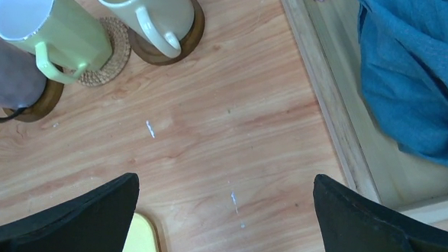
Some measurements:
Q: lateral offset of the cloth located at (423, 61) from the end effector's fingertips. right 13.7 centimeters
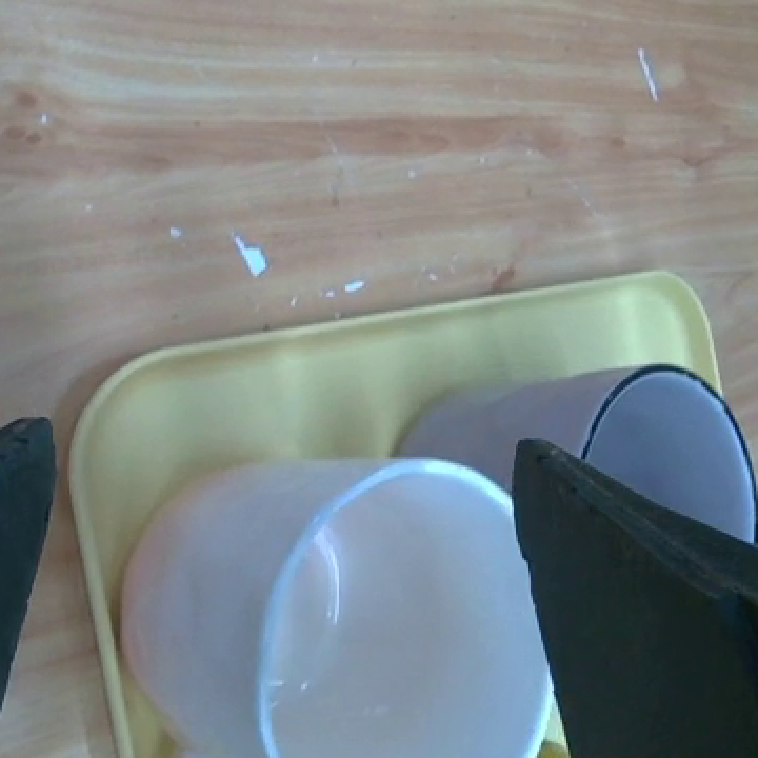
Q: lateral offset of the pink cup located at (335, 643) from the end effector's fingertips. right 1.6 centimeters
